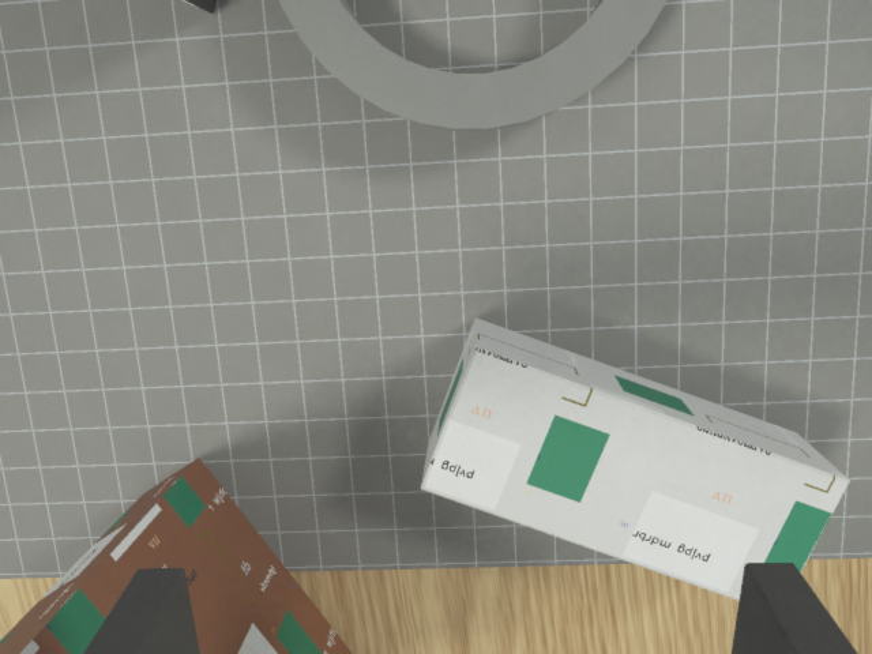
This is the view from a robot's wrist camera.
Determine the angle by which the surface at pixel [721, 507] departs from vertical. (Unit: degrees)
Approx. 90 deg.
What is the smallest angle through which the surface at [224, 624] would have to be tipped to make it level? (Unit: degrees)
Approx. 90 deg.
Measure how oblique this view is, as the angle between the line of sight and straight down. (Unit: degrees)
Approx. 14 deg.
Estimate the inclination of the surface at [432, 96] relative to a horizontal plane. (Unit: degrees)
Approx. 0 deg.
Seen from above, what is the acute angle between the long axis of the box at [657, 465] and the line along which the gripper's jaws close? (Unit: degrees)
Approx. 21 deg.
